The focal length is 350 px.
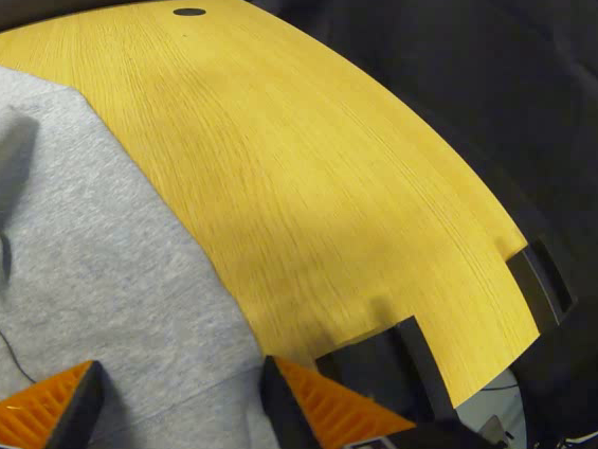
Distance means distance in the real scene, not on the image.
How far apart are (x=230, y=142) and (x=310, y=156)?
0.061 metres

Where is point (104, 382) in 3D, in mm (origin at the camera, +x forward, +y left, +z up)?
(118, 81, -83)

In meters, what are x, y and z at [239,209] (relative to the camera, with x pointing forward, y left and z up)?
(0.205, 0.036, 0.011)

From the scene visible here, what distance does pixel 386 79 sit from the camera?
680mm

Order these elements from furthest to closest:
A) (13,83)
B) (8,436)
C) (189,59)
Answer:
(189,59) > (13,83) > (8,436)

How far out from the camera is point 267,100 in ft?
0.957

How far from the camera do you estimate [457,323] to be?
200 millimetres

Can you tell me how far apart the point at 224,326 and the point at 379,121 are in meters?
0.260

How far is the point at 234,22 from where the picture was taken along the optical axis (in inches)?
16.96

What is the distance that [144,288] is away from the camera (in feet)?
0.506

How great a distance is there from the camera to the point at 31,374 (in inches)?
4.23

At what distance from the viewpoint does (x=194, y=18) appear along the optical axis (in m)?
0.423

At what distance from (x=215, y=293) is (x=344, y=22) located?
2.543ft

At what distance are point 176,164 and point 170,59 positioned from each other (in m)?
0.194

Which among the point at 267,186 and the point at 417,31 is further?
the point at 417,31

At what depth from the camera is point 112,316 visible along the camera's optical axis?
0.140 metres

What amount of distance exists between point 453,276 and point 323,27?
0.749 m

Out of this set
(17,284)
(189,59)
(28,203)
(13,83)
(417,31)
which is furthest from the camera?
(417,31)

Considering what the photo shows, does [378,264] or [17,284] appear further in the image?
[378,264]

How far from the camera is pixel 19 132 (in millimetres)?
173

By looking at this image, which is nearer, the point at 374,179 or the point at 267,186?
the point at 267,186

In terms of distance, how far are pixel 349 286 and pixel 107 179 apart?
167 millimetres

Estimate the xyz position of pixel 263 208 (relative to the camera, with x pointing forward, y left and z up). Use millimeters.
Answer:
(210, 22, 11)
